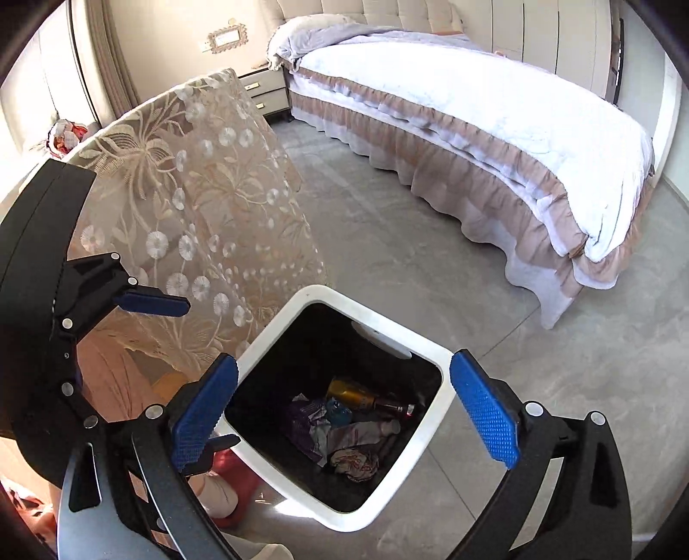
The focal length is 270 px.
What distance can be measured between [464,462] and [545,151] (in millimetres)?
589

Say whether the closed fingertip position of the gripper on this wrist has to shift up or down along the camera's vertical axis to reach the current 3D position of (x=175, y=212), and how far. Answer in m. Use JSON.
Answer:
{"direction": "up", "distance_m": 0.103}

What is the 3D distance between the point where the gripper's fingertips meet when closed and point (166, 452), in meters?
0.095

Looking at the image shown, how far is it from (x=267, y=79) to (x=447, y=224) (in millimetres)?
1390

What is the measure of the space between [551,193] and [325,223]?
0.639 meters

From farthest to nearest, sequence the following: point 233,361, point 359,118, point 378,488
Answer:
point 359,118, point 378,488, point 233,361

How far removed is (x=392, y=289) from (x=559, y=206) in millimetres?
429

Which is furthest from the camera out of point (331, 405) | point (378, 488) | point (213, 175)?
point (331, 405)

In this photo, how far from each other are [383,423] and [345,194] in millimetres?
739

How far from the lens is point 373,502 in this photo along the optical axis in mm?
165

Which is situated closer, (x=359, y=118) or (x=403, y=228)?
(x=403, y=228)

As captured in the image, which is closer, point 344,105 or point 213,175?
point 213,175

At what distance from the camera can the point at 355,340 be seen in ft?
1.118

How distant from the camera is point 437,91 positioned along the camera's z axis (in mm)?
489

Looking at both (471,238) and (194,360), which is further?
(471,238)

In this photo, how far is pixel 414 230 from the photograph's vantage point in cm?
75.2

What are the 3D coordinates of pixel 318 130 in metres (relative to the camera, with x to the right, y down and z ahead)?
(-0.136, -0.861, 1.317)

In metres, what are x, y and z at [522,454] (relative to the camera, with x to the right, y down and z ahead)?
(0.046, 0.044, 0.045)

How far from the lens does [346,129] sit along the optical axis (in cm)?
104.3

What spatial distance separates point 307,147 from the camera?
120.0cm

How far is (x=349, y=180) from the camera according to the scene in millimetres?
954

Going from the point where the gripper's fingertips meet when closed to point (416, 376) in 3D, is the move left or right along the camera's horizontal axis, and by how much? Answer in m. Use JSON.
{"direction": "right", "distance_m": 0.087}

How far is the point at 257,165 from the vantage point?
305mm

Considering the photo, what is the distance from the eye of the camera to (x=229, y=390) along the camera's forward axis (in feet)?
0.311

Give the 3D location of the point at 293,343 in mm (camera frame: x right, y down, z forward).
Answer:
(-60, 72, 310)

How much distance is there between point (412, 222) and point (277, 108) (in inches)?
50.66

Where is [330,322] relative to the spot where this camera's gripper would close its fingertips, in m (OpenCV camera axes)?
(-0.017, 0.013, 0.203)
